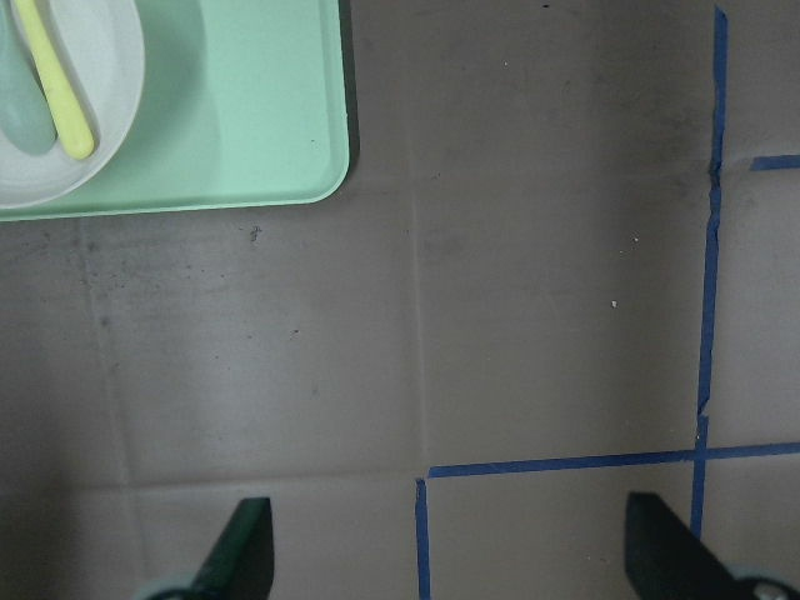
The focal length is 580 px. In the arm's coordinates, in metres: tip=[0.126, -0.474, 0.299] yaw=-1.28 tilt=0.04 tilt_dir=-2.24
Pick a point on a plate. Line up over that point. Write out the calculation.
Plate: pixel (95, 34)
Where the gripper would land: (411, 322)
Error right in the picture: about -0.218 m
Error up in the picture: about 0.214 m
Picture right, in the arm's axes = (cos(yaw), sin(yaw)) = (cos(-1.28), sin(-1.28)) = (0.287, -0.958)
Picture up, in the arm's axes = (-sin(yaw), cos(yaw)) = (0.958, 0.287)
Move = error right * picture right + error up * picture up = -0.218 * (0.287, -0.958) + 0.214 * (0.958, 0.287) = (0.142, 0.270) m
Target = tip + move = (0.126, -0.474) + (0.142, 0.270) = (0.268, -0.204) m
Distance to move = sqrt(0.142^2 + 0.270^2) = 0.305 m
Lined up already (within 0.02 m)? 0.305 >= 0.02, so no
